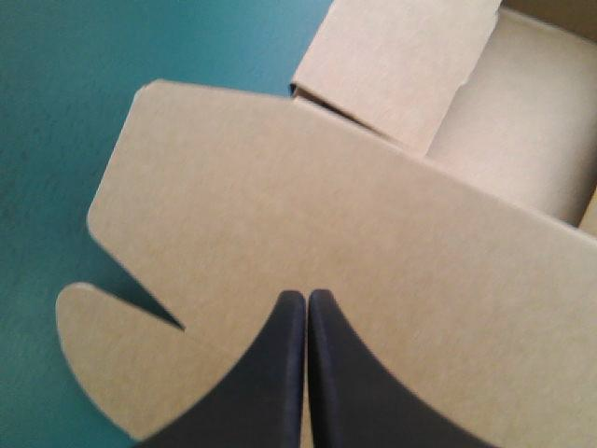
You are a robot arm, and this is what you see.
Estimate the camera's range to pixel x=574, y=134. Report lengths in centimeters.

The depth is 37.8 centimeters.

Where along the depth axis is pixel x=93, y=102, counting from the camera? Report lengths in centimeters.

The camera is 41.2 centimeters from pixel x=93, y=102.

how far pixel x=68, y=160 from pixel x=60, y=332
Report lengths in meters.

Close to 0.144 meters.

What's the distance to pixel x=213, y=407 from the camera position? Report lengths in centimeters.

Roughly 7.0 centimeters from the viewpoint.

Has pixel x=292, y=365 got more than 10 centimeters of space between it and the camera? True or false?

false

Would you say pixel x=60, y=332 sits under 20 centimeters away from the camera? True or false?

false

